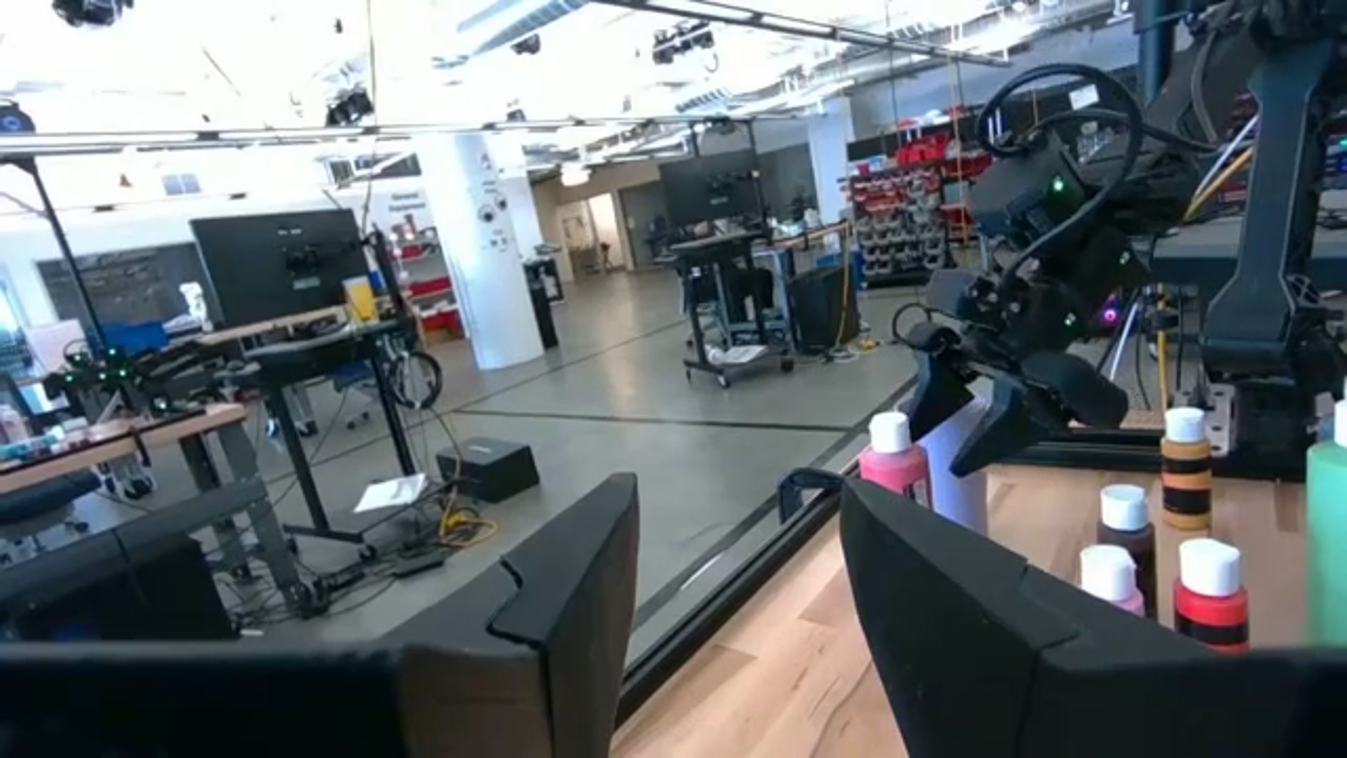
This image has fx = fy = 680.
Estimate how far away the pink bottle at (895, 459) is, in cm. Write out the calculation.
Real span ≈ 4.8 cm
Opposite edges: (859, 459), (927, 459)
Span in pixels = 927 - 859 = 68 px
Depth = focal length · real span / span in pixels = 680 · 4.8 / 68 = 48.0 cm
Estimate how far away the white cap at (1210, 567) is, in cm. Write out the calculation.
Real span ≈ 3.0 cm
Opposite edges: (1210, 540), (1210, 594)
Span in pixels = 594 - 540 = 54 px
Depth = focal length · real span / span in pixels = 680 · 3.0 / 54 = 37.8 cm
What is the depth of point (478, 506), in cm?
308.4
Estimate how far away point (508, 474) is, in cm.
315.6
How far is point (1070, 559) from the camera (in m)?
0.518
